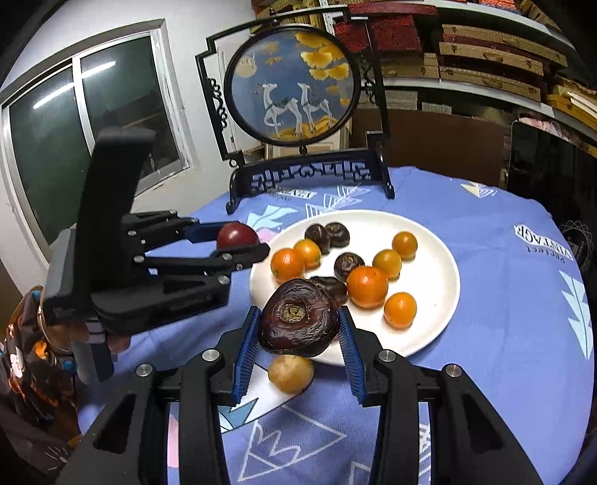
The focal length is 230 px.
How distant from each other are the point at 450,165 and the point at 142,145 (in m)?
1.192

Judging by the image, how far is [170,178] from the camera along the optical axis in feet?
3.894

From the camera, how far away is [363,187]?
1.726 feet

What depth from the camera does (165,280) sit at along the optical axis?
0.111 metres

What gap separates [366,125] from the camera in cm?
105.6

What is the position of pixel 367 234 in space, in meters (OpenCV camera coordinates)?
(0.104, -0.031, 0.347)

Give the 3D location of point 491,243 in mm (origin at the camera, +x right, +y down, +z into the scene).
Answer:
(310, -18, 277)

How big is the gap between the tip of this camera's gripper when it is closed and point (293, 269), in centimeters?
14.7

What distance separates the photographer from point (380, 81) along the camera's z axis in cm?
36.8

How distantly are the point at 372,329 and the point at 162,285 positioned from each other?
0.201 metres

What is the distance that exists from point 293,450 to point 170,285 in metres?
0.167

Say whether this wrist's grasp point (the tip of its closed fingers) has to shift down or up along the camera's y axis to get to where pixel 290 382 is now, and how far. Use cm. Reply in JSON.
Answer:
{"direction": "down", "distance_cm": 7.5}

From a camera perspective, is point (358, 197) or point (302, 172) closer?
point (358, 197)

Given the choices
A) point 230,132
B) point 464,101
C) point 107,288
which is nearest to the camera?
point 107,288

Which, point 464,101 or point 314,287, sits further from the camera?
point 464,101

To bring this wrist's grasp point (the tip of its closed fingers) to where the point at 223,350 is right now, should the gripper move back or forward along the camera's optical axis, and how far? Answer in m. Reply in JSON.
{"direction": "back", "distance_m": 0.048}

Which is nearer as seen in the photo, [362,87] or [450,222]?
[450,222]

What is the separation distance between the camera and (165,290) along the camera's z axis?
0.109 meters

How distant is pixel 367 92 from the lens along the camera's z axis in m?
0.395

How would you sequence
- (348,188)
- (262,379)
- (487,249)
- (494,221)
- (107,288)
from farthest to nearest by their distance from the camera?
(348,188), (494,221), (487,249), (262,379), (107,288)

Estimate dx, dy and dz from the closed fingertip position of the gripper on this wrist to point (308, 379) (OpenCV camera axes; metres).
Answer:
(0.006, 0.076, 0.054)

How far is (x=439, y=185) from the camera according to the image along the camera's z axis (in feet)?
1.543

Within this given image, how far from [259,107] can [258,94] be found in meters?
0.033

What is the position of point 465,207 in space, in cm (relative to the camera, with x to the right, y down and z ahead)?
(34.2, -9.7, 38.1)

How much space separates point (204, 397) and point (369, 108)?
1.300 meters

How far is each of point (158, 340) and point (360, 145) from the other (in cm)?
125.7

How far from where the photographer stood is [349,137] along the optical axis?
1.150 meters
